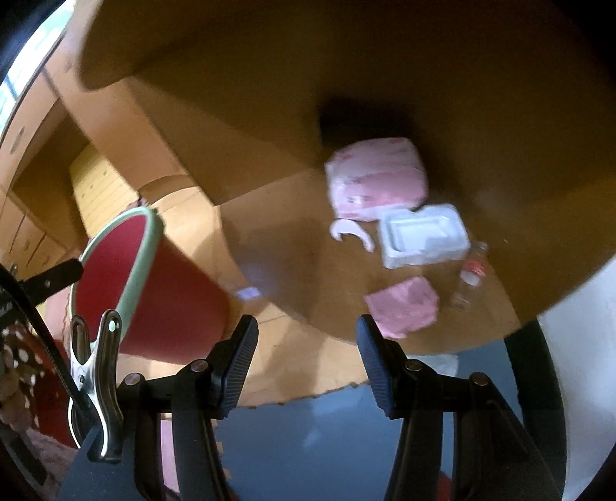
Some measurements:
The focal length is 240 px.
The range from the camera to the white foam tray at (424, 235) is 269 mm.
From the look of it, the crumpled pink wrapper at (402, 306) is 236 mm from the camera.
Measured from the camera, the spot at (213, 163) is 354 mm away.
From the lens, the spot at (195, 254) is about 550 mm away.
